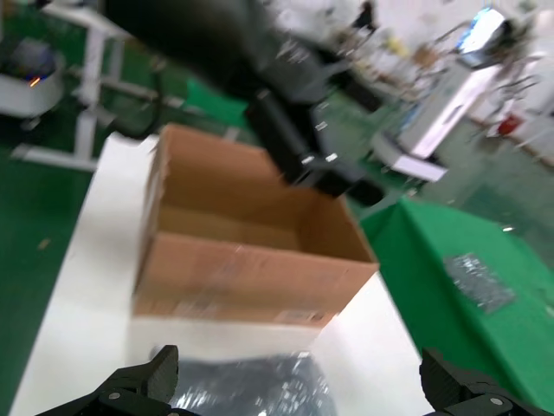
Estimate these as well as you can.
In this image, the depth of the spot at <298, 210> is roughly 27.0 in.
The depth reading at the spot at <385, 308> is 26.9 in.
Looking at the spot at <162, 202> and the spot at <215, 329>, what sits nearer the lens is the spot at <215, 329>.
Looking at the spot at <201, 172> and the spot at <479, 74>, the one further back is the spot at <479, 74>.
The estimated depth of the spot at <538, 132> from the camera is 258.7 in.
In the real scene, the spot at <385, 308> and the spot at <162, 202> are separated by 19.0 in, point to point.
